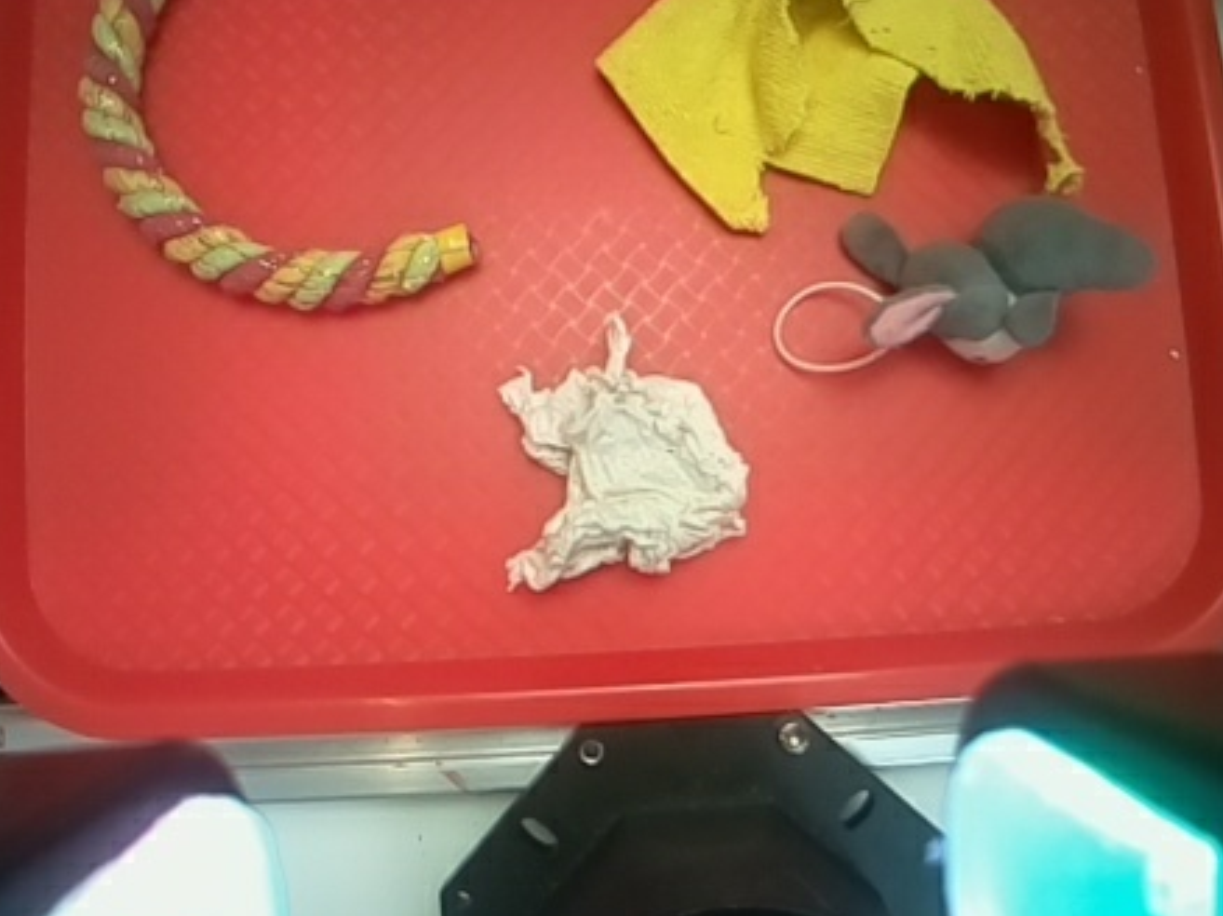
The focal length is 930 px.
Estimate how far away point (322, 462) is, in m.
0.289
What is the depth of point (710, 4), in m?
0.289
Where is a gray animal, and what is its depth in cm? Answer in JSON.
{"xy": [989, 294], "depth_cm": 26.0}
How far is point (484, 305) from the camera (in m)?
0.293
